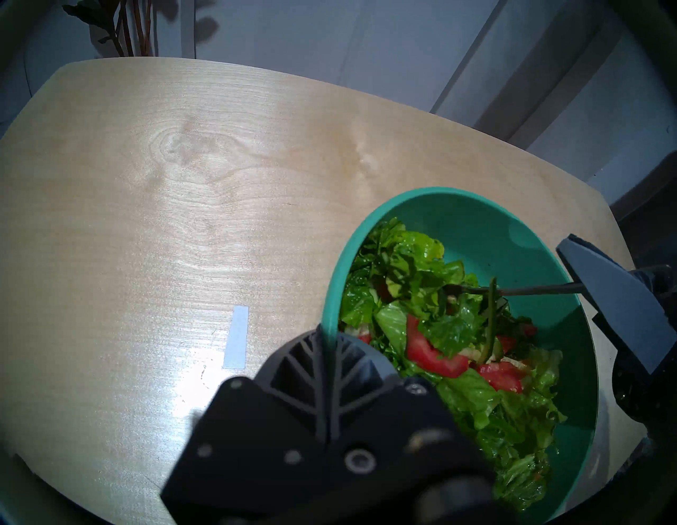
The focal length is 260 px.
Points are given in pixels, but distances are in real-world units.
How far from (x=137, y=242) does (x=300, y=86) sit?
0.949 feet

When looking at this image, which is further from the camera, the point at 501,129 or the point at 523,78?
the point at 501,129

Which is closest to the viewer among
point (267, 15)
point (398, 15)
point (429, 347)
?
point (429, 347)

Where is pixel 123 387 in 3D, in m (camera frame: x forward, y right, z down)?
(0.143, -0.136, 0.083)

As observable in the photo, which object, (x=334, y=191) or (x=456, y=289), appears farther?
(x=334, y=191)

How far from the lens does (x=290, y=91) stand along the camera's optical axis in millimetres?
320

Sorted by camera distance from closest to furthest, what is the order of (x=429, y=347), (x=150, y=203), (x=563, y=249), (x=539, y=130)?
1. (x=563, y=249)
2. (x=429, y=347)
3. (x=150, y=203)
4. (x=539, y=130)

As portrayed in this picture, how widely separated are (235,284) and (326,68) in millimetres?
1512

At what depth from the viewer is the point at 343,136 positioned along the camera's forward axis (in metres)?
0.31

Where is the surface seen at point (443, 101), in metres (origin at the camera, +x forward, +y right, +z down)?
(1.442, 0.674, -0.965)

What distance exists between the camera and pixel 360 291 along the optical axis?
0.16 m

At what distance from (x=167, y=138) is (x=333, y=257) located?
206 mm

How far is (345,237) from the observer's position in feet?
0.79

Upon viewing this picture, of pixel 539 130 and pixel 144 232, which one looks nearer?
pixel 144 232

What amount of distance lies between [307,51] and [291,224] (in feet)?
4.67

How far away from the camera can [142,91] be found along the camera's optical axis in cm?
25.5

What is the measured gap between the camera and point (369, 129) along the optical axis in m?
0.33

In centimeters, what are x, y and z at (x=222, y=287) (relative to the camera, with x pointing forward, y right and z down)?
(19.1, -8.4, 2.0)

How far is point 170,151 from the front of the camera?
230 mm

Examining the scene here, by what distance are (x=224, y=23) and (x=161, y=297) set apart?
1512mm

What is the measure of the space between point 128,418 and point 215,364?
2.64 inches

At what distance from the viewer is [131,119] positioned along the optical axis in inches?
9.23

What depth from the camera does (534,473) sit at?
122 mm
